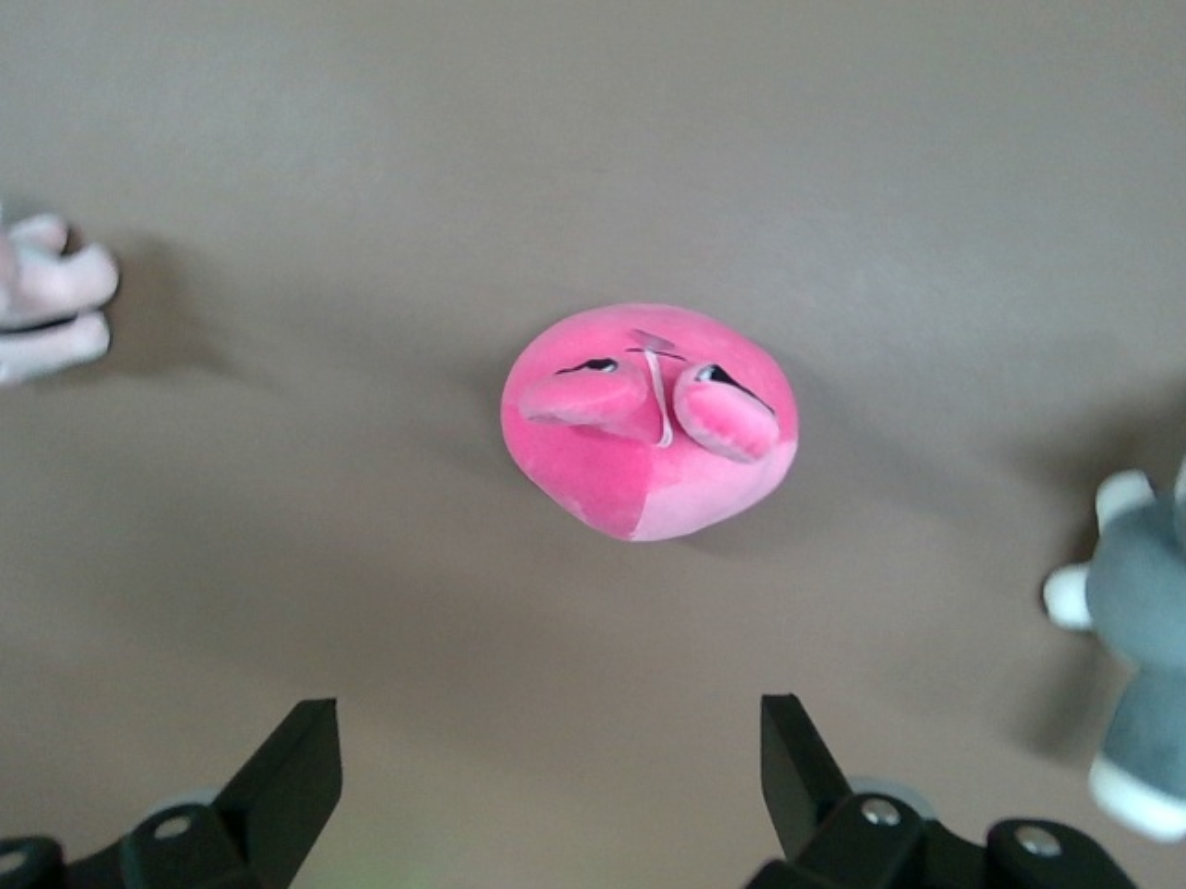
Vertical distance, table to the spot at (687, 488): 132 millimeters.
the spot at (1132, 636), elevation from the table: 65 millimeters.
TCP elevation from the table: 381 millimeters.
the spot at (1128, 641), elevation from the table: 62 millimeters.
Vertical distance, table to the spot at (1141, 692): 75 millimeters.
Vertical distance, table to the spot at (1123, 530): 43 millimeters.
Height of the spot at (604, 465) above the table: 137 millimeters.
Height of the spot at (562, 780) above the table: 0 millimeters.
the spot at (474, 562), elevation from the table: 0 millimeters.
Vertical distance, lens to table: 529 millimeters.
